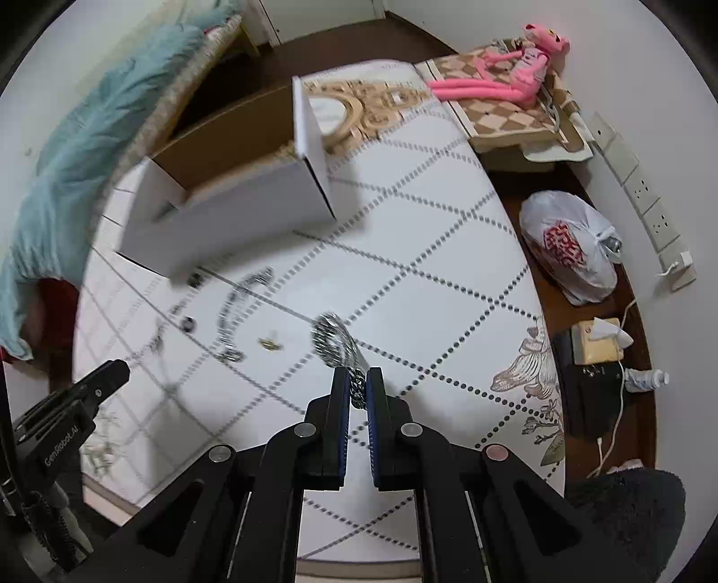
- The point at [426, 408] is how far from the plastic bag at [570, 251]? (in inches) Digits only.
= 18.9
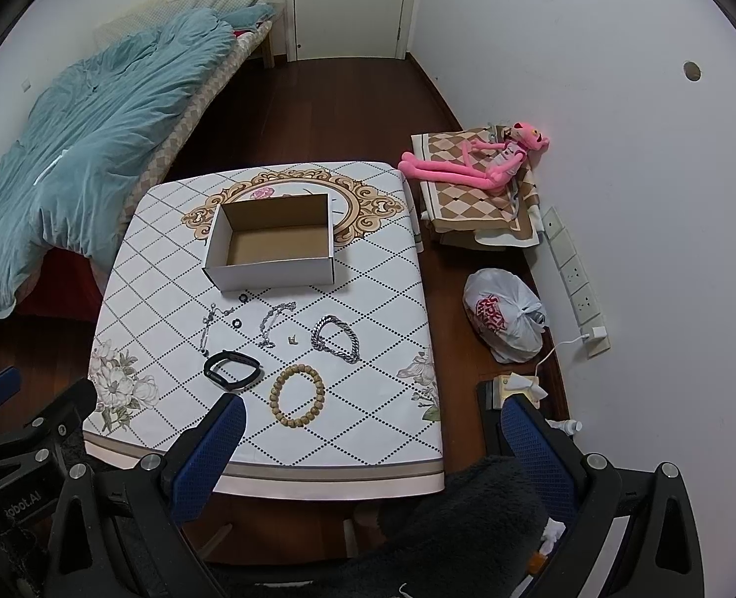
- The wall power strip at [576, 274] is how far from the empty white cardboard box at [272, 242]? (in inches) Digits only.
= 29.6
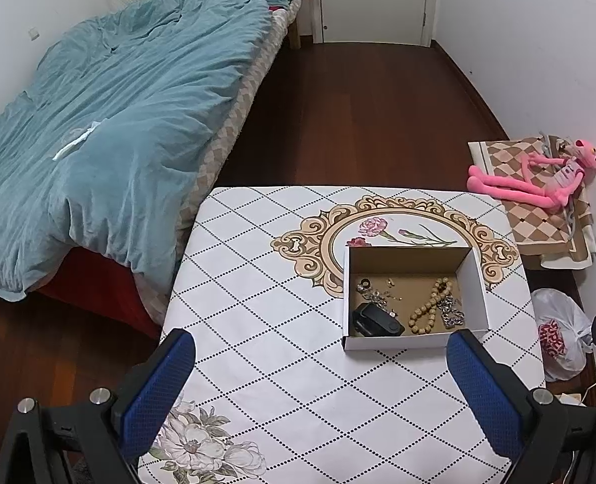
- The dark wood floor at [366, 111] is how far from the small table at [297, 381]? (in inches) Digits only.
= 54.9
